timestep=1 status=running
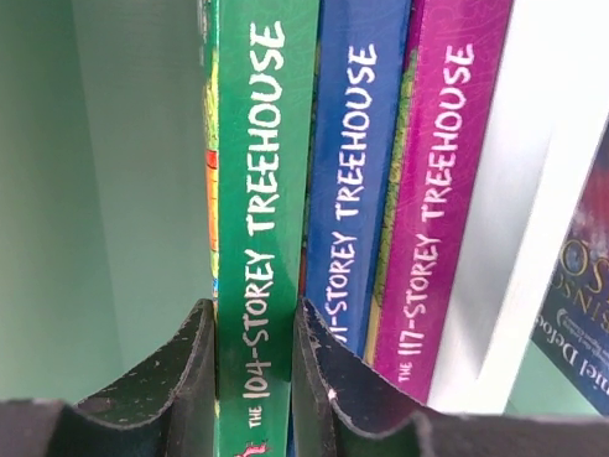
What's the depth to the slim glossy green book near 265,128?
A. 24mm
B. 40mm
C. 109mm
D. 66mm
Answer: C
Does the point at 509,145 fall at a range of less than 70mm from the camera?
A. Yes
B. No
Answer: B
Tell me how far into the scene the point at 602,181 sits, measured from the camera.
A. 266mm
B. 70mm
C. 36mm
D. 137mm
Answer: A
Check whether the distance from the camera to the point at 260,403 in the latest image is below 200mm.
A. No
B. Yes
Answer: B
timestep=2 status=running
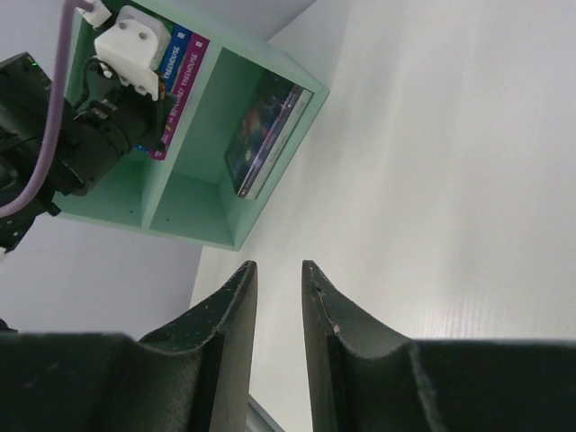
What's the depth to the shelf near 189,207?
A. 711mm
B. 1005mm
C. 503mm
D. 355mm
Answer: A
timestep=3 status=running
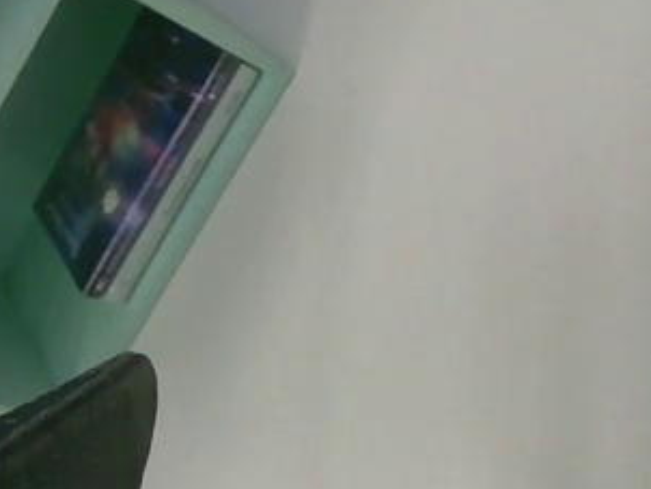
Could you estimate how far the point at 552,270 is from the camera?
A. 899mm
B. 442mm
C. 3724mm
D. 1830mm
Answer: B
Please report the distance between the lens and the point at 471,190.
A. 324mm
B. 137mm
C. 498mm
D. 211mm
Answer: C
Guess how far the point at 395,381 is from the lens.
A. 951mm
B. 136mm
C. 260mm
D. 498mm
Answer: D
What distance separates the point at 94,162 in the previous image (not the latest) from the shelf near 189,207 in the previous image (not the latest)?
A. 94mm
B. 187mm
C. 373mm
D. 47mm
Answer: C
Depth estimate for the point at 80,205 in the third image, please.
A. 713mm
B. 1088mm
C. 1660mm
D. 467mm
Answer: A
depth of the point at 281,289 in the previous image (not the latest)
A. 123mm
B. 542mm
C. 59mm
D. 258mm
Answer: B
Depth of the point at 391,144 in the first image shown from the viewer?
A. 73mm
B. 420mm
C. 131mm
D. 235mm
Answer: C
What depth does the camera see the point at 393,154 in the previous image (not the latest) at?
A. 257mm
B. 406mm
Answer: B
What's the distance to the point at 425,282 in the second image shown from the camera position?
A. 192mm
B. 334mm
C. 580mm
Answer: B
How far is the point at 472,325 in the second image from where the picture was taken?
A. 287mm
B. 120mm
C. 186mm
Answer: A
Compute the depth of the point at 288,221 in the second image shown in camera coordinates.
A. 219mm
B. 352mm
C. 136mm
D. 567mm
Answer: D
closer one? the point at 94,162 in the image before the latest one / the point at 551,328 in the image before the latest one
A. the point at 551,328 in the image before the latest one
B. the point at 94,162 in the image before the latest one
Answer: A
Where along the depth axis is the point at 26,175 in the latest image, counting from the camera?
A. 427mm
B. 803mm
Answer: B
